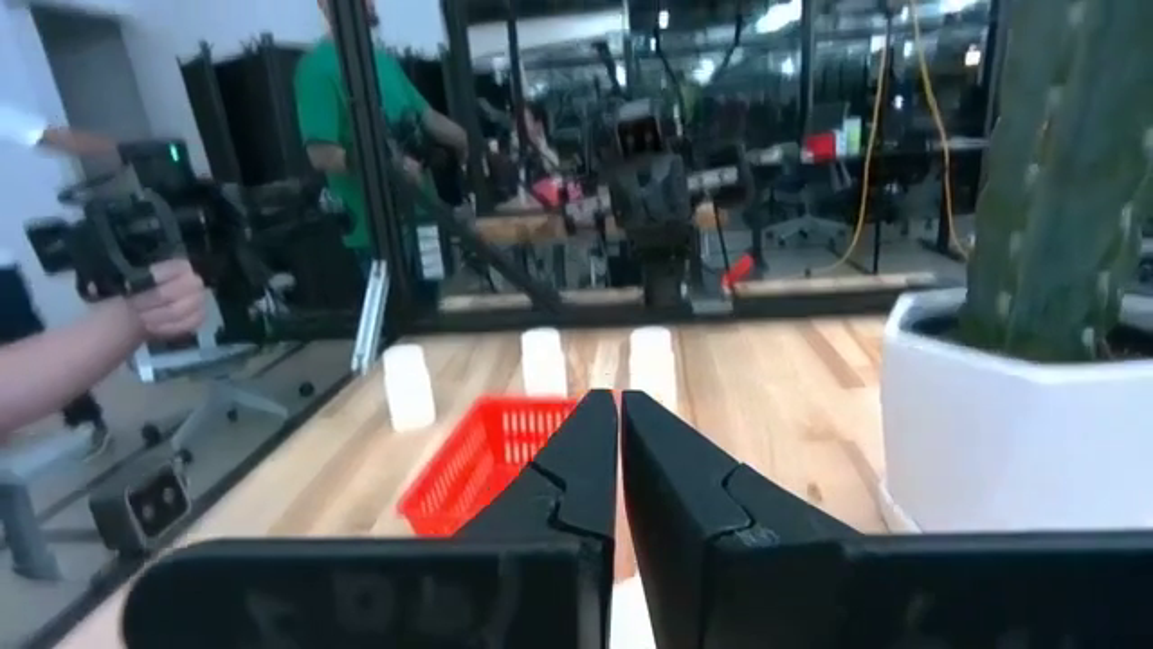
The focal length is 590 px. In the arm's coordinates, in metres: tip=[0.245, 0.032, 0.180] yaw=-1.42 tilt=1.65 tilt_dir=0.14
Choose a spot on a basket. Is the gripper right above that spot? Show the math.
Basket: at (507, 429)
Where the gripper would land: below the image
Offset right in the image: about -0.083 m
Offset up in the image: about 0.324 m
Image right, in the arm's axes = (cos(yaw), sin(yaw)) = (cos(-1.42), sin(-1.42)) = (0.150, -0.989)
Image up, in the arm's axes = (-sin(yaw), cos(yaw)) = (0.989, 0.150)
Move = offset right * image right + offset up * image up = -0.083 * (0.150, -0.989) + 0.324 * (0.989, 0.150) = (0.308, 0.131) m
Target = tip + move = (0.245, 0.032) + (0.308, 0.131) = (0.553, 0.163) m
Distance to move = sqrt(0.308^2 + 0.131^2) = 0.335 m
Lined up (within 0.02 m)? 0.335 >= 0.02, so no
